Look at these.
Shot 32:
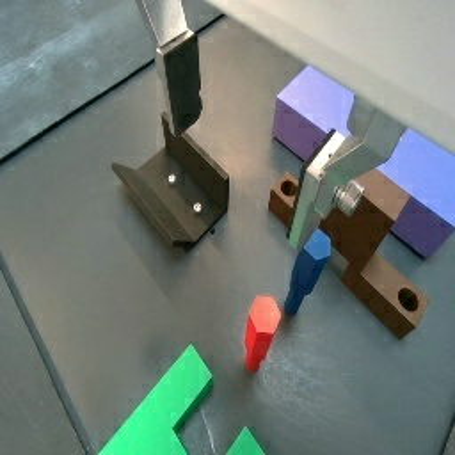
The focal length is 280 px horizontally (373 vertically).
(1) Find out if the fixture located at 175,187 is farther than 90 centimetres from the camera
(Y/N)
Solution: N
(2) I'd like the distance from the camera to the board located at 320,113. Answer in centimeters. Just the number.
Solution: 35.4
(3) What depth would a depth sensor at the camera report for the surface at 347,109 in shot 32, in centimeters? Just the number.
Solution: 35.7
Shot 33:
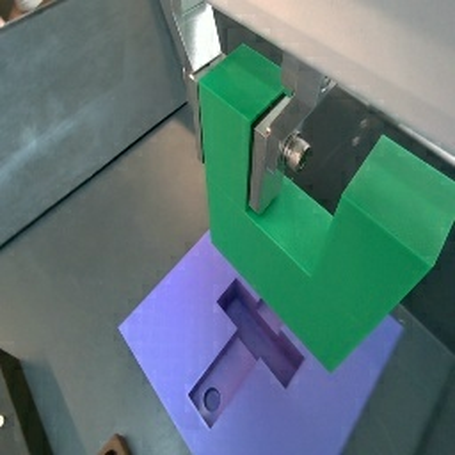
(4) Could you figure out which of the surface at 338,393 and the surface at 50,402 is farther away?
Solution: surface at 50,402
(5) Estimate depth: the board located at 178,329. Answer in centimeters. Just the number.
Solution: 31.5
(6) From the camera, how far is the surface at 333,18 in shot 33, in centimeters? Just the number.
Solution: 6.6
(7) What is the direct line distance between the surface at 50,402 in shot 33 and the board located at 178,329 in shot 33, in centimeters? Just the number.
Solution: 17.7
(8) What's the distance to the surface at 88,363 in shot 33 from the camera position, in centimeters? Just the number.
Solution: 35.4
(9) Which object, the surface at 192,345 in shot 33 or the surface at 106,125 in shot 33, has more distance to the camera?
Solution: surface at 106,125 in shot 33
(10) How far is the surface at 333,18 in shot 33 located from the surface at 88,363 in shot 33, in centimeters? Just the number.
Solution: 38.9
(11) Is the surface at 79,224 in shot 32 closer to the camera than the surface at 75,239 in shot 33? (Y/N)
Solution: Y
